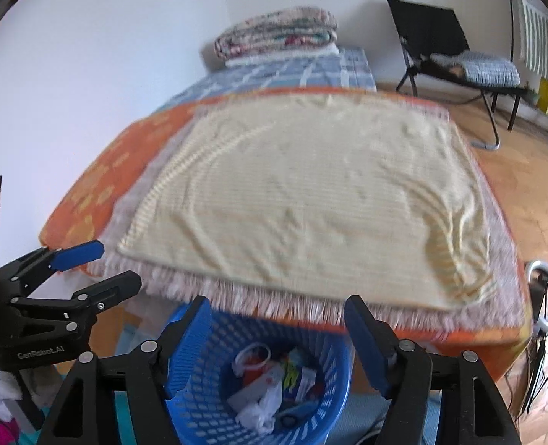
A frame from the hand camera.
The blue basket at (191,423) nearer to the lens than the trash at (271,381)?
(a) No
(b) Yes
b
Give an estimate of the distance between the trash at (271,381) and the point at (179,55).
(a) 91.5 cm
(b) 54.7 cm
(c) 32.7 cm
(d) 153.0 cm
d
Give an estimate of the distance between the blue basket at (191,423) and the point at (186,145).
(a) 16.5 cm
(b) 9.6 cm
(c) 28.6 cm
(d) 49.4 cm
d
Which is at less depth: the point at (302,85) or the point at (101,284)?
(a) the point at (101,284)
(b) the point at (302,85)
a
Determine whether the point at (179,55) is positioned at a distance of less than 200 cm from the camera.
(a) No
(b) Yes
b
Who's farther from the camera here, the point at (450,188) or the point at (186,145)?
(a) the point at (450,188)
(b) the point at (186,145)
b
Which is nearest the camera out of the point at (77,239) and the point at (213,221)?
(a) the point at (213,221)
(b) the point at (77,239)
a
